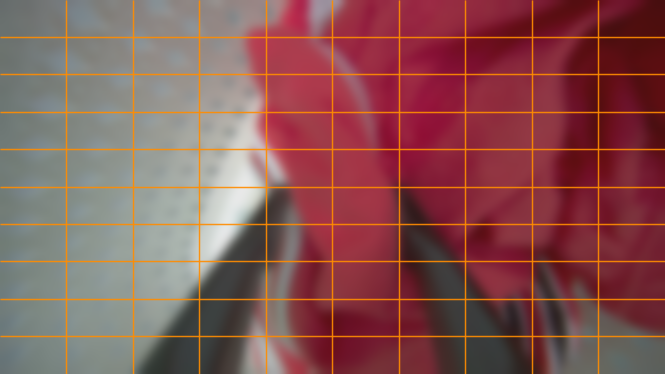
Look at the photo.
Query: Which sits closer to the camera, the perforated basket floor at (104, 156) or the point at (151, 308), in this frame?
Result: The perforated basket floor at (104, 156).
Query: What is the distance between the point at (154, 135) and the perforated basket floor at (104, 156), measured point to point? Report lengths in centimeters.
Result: ~2.5 centimetres.
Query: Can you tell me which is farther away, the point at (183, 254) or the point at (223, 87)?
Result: The point at (183, 254).
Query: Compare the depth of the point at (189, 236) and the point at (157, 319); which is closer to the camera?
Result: The point at (157, 319).
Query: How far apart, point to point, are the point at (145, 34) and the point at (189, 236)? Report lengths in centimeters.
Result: ~13.2 centimetres.
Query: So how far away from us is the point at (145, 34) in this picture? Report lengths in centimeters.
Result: ~9.2 centimetres.
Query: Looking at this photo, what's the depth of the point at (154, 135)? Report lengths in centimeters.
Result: ~12.2 centimetres.
